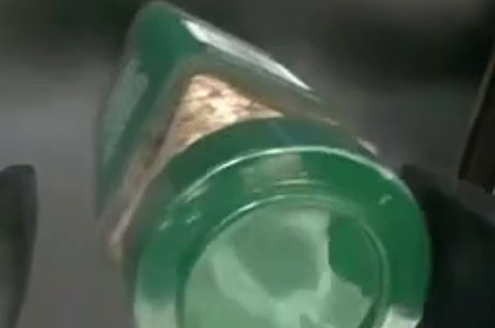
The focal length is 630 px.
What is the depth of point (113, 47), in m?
0.19
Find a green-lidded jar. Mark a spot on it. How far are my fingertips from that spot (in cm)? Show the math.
Where the fingertips would meet: pixel (234, 199), depth ≈ 10.9 cm
Green-lidded jar: pixel (263, 238), depth ≈ 8.7 cm
Forward = object depth − fingertip depth = 8.7 − 10.9 = -2.2 cm
Right of the fingertips ≈ 0.2 cm
Down from the fingertips ≈ 0.2 cm
Total distance = √(forward² + right² + down²) = √((-2.2)² + 0.2² + 0.2²) = 2.2 cm
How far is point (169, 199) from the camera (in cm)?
8.6
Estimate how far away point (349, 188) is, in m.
0.09
